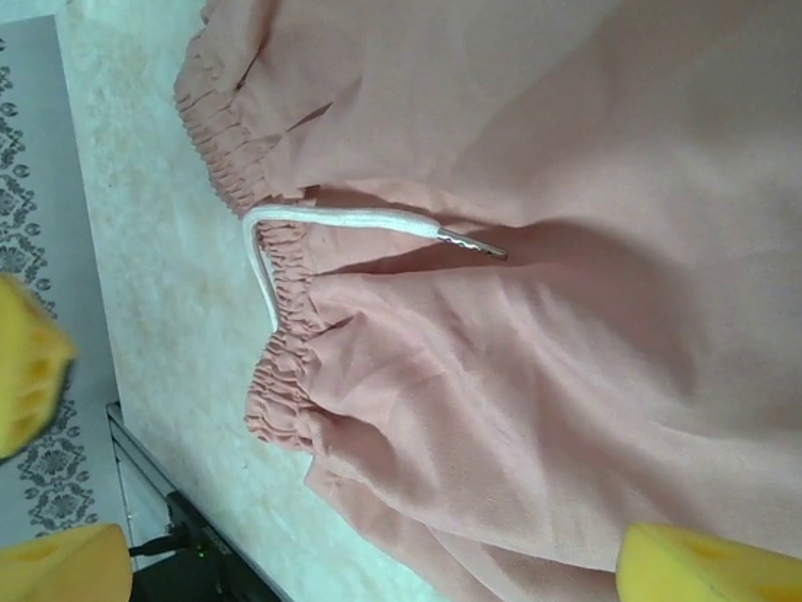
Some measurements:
**Question:** Would the NumPy slice img[:, img.shape[1] // 2:] include the part of the cloth near (629, 134)?
**Answer:** yes

**Question:** In a selfie-style mirrored version of this photo, is the cloth near (629, 134) on the left side?
**Answer:** yes

